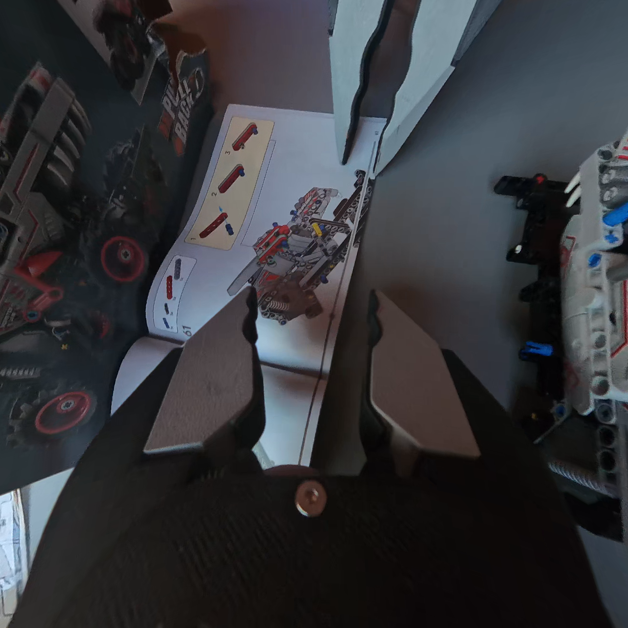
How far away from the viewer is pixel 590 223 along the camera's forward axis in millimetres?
108

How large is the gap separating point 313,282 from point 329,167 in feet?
0.294

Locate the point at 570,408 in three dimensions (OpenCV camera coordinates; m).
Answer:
(0.116, 0.043, 0.119)

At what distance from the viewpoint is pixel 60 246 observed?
120mm

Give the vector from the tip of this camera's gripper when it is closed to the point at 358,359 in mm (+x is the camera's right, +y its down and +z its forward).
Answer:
(29, 44, 15)

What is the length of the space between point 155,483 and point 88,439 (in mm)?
142

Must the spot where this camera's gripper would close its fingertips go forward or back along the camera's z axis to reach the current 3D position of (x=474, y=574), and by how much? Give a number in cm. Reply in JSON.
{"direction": "back", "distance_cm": 11.1}

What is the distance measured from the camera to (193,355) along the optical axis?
8.7cm

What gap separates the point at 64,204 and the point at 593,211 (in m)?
0.227

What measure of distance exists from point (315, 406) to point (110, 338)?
0.126 m

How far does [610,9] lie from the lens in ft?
0.625

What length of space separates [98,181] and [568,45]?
32.2cm

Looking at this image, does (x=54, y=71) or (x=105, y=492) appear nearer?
(x=105, y=492)

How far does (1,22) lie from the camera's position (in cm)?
9.1

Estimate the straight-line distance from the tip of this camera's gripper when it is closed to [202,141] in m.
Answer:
0.157

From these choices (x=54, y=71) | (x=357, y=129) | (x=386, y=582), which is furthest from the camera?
(x=357, y=129)

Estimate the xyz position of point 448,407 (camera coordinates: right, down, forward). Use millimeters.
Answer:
(36, 25, 71)

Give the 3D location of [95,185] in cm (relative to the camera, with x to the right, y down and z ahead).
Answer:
(-10.8, -6.4, 13.1)

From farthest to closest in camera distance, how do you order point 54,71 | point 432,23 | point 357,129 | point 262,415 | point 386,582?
point 357,129
point 432,23
point 54,71
point 262,415
point 386,582

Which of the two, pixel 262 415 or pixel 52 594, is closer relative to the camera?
pixel 52 594

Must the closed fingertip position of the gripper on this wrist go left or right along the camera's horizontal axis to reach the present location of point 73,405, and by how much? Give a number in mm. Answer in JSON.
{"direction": "left", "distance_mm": 127}

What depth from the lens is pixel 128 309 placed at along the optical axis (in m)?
0.163

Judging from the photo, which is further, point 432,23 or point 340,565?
point 432,23

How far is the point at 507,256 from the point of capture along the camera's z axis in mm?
166

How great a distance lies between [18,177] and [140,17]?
111mm

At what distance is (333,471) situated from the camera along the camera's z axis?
0.514 ft

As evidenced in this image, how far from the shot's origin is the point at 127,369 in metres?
0.161
